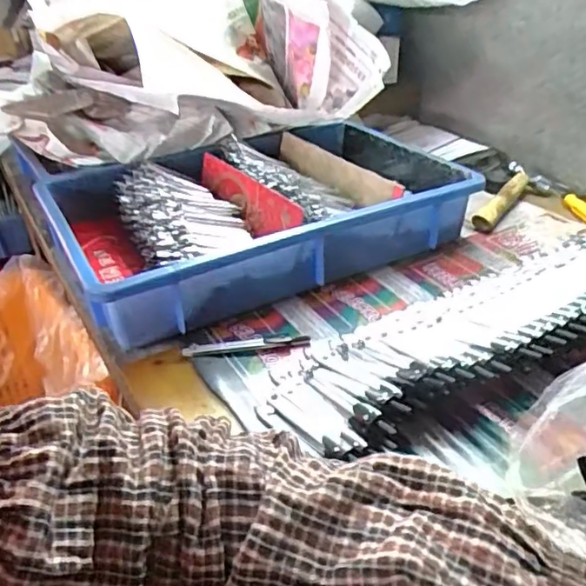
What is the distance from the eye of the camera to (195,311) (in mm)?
545

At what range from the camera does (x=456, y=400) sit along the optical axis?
18.13 inches

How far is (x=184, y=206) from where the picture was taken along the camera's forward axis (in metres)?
0.642

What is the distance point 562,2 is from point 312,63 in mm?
299

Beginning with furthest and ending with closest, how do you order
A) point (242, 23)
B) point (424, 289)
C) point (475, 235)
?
point (242, 23)
point (475, 235)
point (424, 289)

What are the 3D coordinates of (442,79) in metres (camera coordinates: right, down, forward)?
(0.236, -0.338, 0.937)

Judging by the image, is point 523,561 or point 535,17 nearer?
point 523,561

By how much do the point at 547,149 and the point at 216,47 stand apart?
474 mm

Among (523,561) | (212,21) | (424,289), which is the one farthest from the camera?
(212,21)

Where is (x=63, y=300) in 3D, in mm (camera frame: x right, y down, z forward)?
(-329, 11, 845)

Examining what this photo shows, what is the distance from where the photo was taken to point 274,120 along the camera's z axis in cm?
75.9

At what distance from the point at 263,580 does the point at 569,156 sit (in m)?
0.731

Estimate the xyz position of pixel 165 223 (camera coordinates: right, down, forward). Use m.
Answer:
(-0.134, -0.073, 0.622)

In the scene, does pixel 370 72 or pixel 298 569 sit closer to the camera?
pixel 298 569

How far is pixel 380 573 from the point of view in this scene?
225 millimetres

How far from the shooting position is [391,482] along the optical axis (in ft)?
0.855

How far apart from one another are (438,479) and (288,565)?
0.241ft

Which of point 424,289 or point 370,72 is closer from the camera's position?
point 424,289

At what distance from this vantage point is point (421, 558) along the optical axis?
22.5 centimetres

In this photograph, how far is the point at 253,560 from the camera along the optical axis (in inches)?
9.34

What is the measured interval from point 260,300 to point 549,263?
0.957 feet

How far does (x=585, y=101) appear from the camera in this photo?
71.7 centimetres

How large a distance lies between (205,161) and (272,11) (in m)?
0.248
